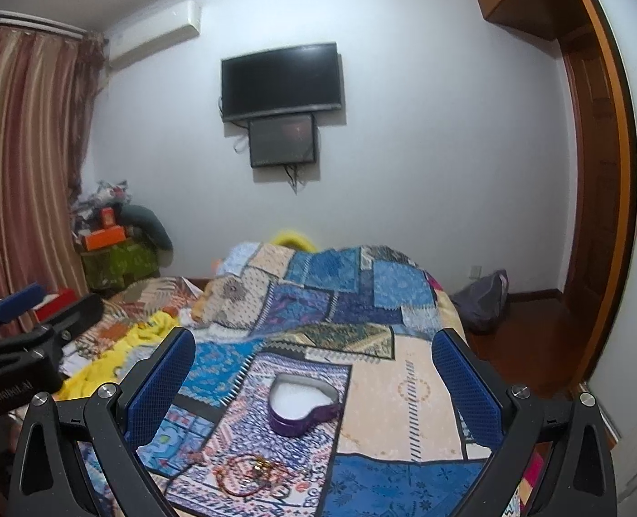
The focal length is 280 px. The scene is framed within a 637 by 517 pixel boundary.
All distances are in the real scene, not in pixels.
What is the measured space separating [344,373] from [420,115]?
5.121 feet

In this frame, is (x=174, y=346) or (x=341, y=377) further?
(x=341, y=377)

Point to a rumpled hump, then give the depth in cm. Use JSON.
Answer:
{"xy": [320, 283], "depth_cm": 94.9}

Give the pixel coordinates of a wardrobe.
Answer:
(600, 179)

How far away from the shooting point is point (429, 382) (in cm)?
40.6

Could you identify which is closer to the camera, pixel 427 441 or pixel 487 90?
pixel 427 441

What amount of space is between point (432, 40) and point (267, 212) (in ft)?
5.22

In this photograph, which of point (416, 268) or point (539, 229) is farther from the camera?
point (539, 229)

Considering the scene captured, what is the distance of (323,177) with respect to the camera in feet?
5.35

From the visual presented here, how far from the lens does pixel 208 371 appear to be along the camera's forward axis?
448 mm

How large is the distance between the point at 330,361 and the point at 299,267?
564mm

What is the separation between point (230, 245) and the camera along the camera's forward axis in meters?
1.83

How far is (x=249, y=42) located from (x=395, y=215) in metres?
1.50

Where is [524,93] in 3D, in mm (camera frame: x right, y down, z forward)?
(1425, -1114, 1268)

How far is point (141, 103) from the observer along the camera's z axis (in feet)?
5.18

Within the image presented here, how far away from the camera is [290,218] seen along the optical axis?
1.73 metres

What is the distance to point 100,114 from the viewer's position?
1612 mm

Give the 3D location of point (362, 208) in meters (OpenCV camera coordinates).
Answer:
(0.269, -0.303, 1.663)

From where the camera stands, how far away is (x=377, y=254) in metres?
1.00
